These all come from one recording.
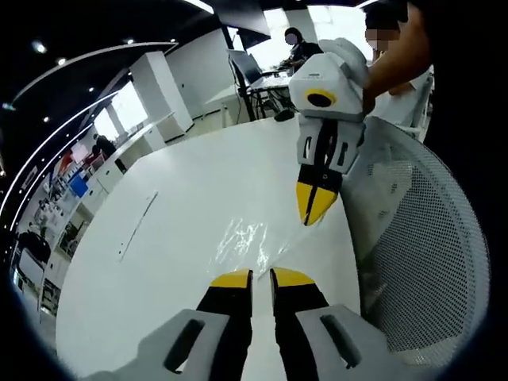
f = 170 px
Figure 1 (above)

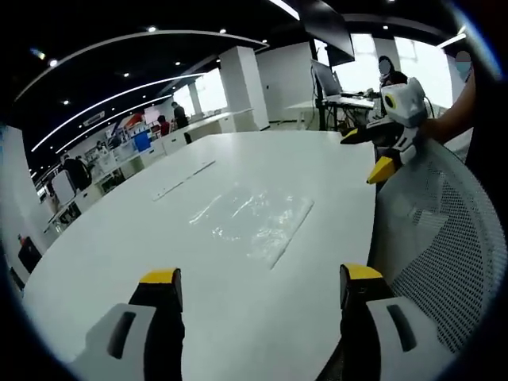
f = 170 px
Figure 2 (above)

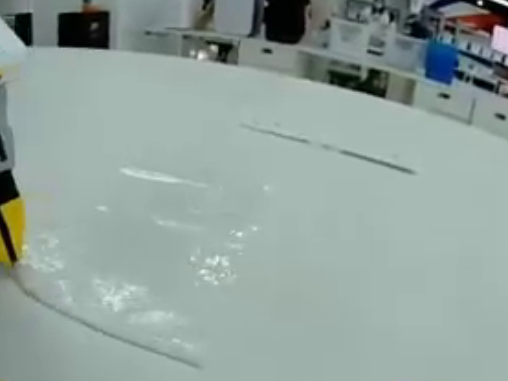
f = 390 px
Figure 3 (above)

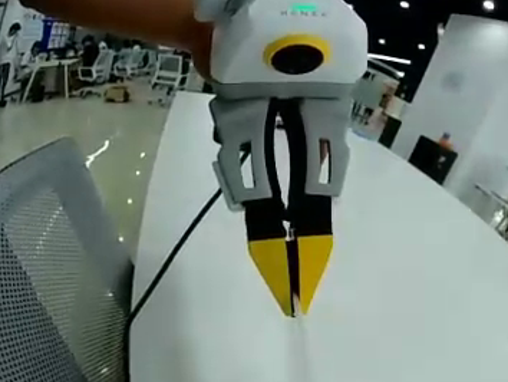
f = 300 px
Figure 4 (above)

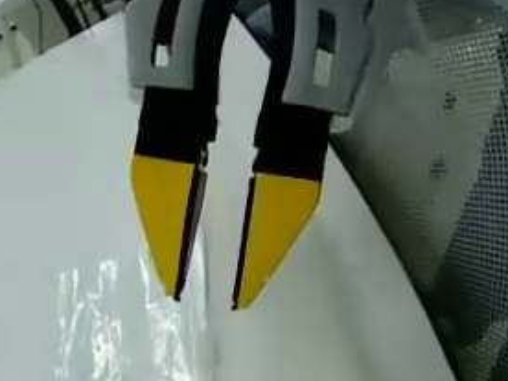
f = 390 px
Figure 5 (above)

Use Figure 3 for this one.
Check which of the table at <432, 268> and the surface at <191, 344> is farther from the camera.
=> table at <432, 268>
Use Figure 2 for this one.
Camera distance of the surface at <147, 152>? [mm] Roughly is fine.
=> 1940
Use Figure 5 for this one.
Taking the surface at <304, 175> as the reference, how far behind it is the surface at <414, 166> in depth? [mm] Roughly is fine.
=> 132
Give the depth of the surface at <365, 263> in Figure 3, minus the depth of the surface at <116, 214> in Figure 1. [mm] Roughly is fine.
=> -197
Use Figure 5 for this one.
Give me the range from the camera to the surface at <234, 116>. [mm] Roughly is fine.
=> 374
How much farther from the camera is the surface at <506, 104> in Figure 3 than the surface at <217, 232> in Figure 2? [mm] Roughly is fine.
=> 1693
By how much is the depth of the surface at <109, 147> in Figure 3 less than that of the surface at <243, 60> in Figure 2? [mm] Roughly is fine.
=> 2906
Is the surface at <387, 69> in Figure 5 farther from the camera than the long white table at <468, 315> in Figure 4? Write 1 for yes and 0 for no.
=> 0
